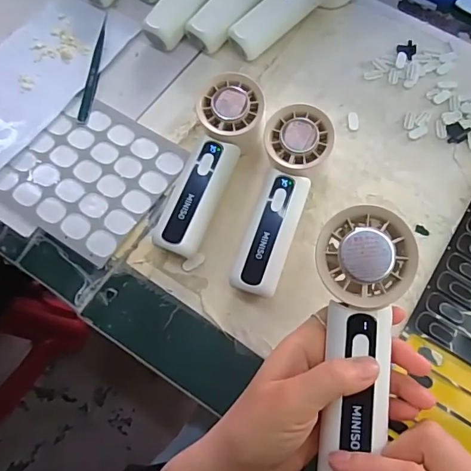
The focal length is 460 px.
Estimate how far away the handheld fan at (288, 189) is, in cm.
37.7
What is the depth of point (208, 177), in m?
0.36
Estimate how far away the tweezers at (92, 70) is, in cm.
45.1
